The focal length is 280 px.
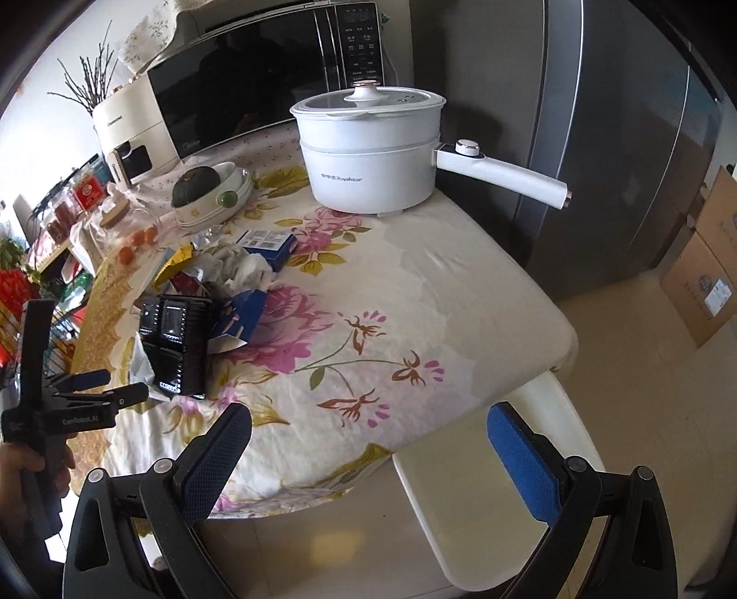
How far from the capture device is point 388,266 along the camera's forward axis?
35.7 cm

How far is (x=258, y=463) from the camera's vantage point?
22.8 cm

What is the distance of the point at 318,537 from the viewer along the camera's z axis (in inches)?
16.66

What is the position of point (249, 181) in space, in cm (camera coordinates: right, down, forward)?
(-23.2, -27.5, 46.2)

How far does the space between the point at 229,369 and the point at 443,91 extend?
73.0cm

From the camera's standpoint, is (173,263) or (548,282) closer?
(173,263)

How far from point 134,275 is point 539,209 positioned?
2.488ft

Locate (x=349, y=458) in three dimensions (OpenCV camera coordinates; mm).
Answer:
(-18, 117, 228)

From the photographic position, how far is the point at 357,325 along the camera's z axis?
0.308 m

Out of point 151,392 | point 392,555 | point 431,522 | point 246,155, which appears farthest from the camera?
point 246,155

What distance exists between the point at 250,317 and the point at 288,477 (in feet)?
0.534

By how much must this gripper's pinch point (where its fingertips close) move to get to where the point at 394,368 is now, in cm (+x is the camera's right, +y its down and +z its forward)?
(2.3, 0.7, 14.6)

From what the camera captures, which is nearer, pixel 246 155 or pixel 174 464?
pixel 174 464

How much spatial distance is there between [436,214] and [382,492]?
0.499 meters

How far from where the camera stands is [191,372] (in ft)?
0.836

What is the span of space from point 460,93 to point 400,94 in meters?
0.225

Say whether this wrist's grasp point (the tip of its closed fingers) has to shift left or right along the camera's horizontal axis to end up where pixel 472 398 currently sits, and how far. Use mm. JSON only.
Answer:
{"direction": "right", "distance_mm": 96}

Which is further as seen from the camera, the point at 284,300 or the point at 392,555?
the point at 392,555

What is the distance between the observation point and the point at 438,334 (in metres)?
0.293

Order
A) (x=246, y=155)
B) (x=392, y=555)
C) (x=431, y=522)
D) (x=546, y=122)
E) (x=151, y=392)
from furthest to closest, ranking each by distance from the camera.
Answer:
(x=246, y=155), (x=392, y=555), (x=546, y=122), (x=151, y=392), (x=431, y=522)

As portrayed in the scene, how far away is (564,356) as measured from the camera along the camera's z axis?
0.266 m

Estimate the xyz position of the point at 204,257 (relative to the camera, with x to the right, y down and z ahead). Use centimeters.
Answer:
(-19.9, -7.9, 29.3)

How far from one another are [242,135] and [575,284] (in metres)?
0.850

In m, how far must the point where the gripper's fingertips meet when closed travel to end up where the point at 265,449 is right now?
0.167

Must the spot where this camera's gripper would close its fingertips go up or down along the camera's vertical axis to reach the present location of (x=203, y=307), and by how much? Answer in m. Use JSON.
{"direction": "up", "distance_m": 0.054}

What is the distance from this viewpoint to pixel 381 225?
16.03 inches

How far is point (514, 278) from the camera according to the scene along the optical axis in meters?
0.331
